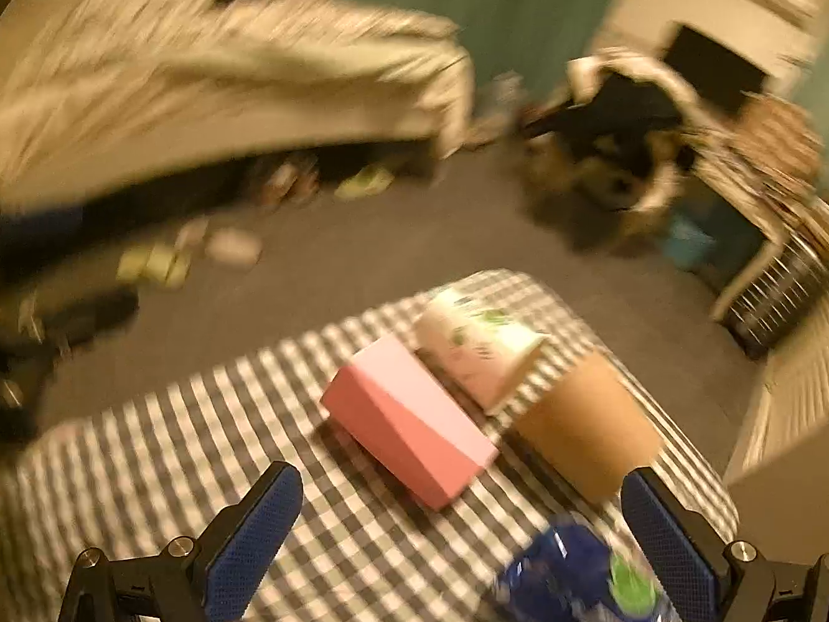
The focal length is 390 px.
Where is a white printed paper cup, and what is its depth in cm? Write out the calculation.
Location: (479, 343)
Opposite edges: (452, 376), (499, 309)
Apparent span = sqrt((499 - 452)^2 + (376 - 309)^2) = 82 px
Actual span ≈ 5.9 cm
Distance = focal length * actual span / apparent span = 390 * 5.9 / 82 = 28.1 cm
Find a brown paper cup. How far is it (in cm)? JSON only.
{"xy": [589, 428], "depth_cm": 23.4}
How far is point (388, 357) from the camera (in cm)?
22.1
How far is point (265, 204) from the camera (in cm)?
113.6
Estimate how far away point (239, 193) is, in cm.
113.3
